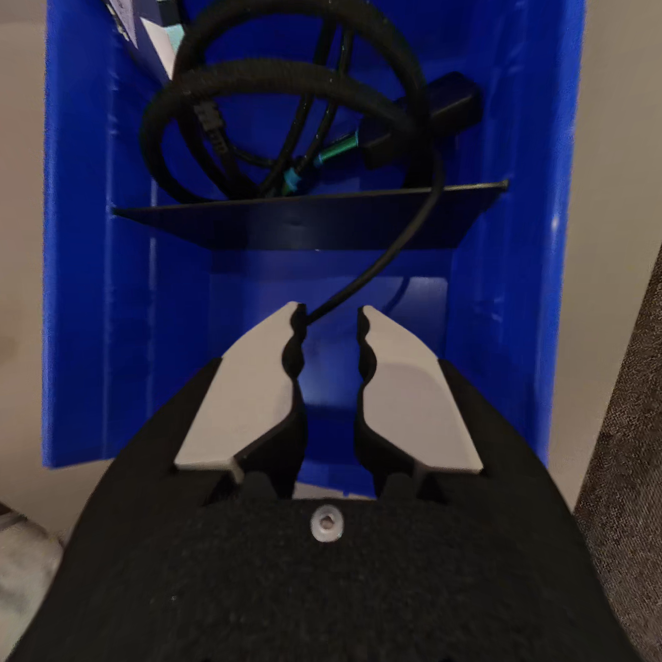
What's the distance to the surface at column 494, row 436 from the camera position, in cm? 7 cm
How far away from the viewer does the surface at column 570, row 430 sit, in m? 0.17 m
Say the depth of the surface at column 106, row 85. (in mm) 148 mm
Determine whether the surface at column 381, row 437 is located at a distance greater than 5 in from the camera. No
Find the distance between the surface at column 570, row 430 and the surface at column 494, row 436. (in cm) 15 cm
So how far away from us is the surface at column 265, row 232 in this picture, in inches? 7 in
